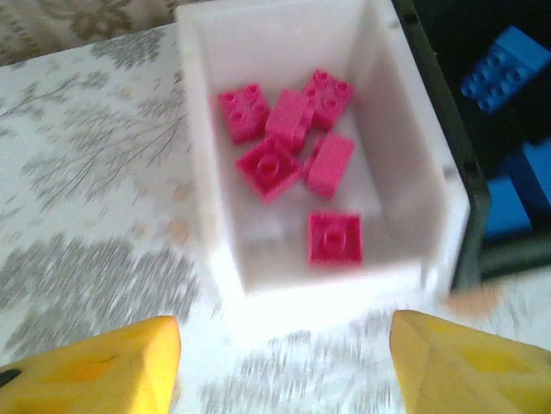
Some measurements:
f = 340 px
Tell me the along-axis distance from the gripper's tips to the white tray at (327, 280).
Approx. 7.2 centimetres.
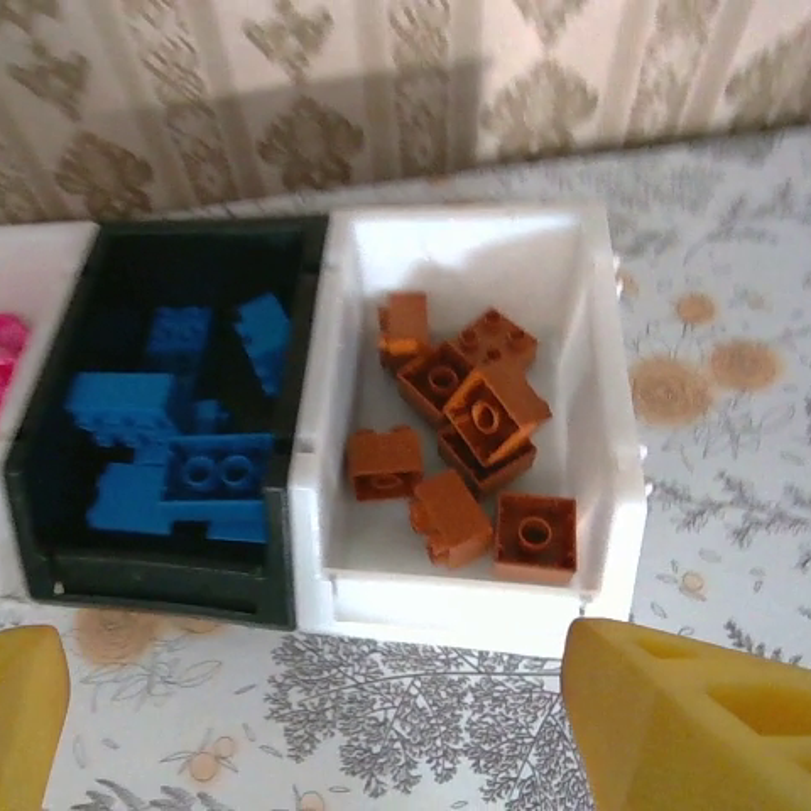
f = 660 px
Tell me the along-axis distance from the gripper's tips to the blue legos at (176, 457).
Approx. 17.8 centimetres.
